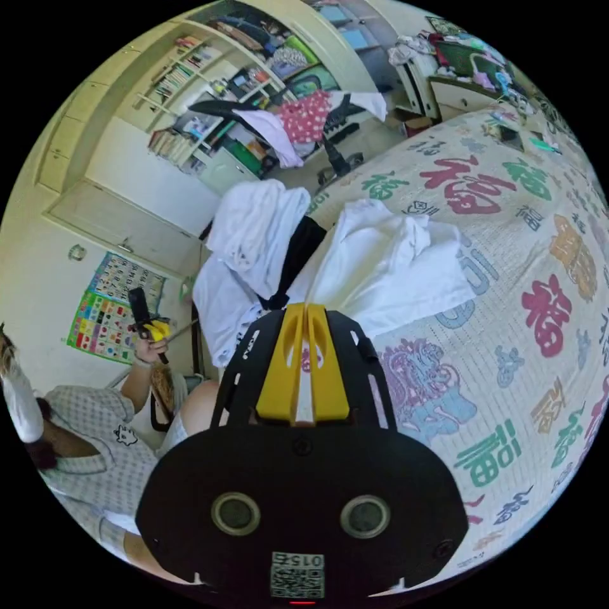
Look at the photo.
<question>Taking depth into account, what's the distance between pixel (269, 163) and pixel (297, 258) (centimetres)? Tell me briefly.</question>
<answer>Measured point to point, pixel (269, 163) and pixel (297, 258) are 218.0cm apart.</answer>
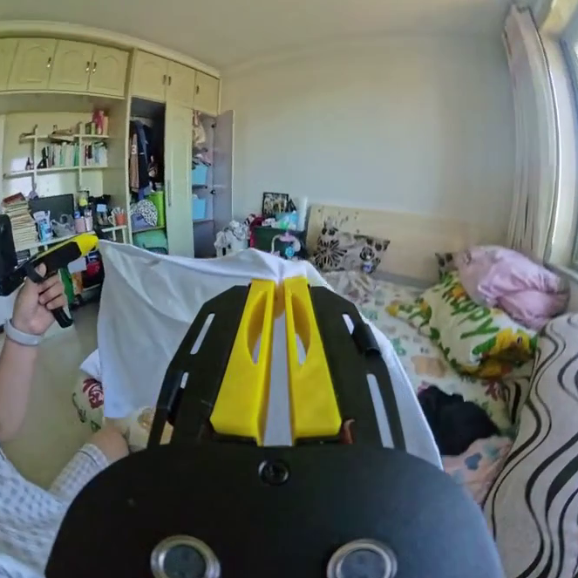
<question>Taking depth into account, what's the distance between pixel (261, 87) and pixel (78, 142) (centimetres)? Tell me briefly.</question>
<answer>Measured point to point, pixel (261, 87) and pixel (78, 142) are 213.4cm apart.</answer>
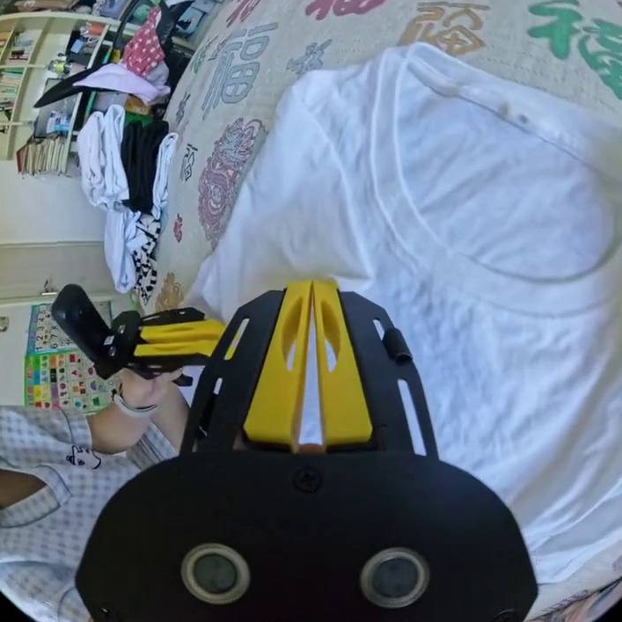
<question>Taking depth into account, what's the distance between pixel (303, 69) and pixel (175, 141) (centimetres)? Tell me briefly.</question>
<answer>Measured point to point, pixel (303, 69) and pixel (175, 141) are 33.7cm apart.</answer>
